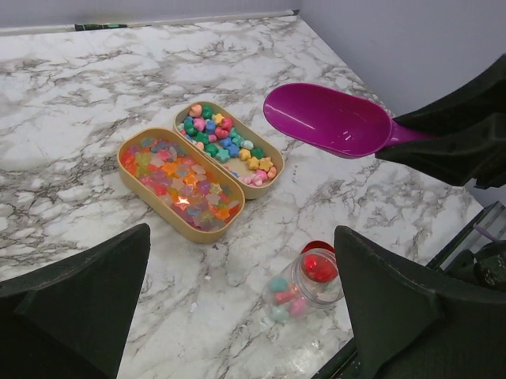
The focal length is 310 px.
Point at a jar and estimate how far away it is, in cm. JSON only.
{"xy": [283, 302], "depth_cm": 41.4}
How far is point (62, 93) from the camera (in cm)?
49.6
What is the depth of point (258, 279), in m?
0.437
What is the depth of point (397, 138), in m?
0.286
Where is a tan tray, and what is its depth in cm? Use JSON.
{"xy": [198, 236], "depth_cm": 41.3}
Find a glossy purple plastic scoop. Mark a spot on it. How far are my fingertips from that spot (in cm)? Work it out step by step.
Where the fingertips would meet: at (241, 232), depth ≈ 14.9 cm
Glossy purple plastic scoop: at (341, 124), depth ≈ 30.8 cm
Ahead = object depth − fingertip depth = 30.8 − 14.9 = 15.9 cm
Right of the fingertips ≈ 9.3 cm
Down from the fingertips ≈ -8.8 cm
Distance = √(ahead² + right² + down²) = √(15.9² + 9.3² + (-8.8)²) = 20.4 cm
